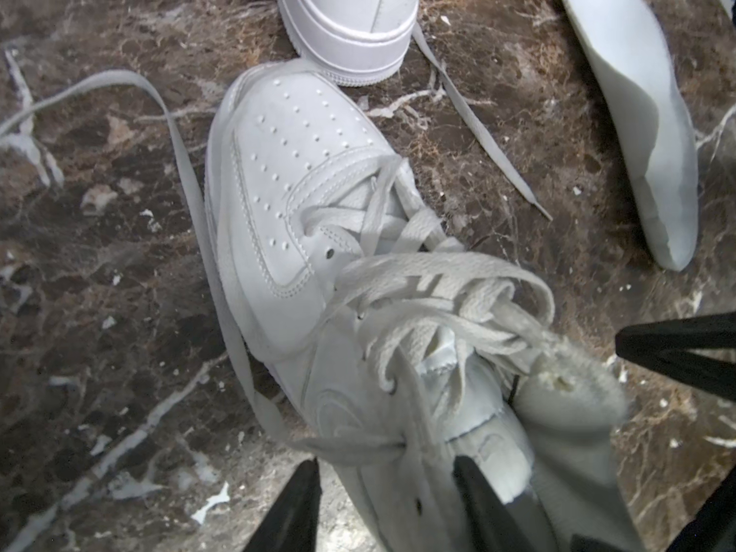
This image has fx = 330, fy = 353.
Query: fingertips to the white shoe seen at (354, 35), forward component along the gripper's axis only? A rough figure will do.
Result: Estimated 6 inches.
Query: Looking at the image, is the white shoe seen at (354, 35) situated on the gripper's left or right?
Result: Looks like left.
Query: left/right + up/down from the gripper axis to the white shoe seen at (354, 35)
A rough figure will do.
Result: Shift 1 inch to the left and 5 inches up.
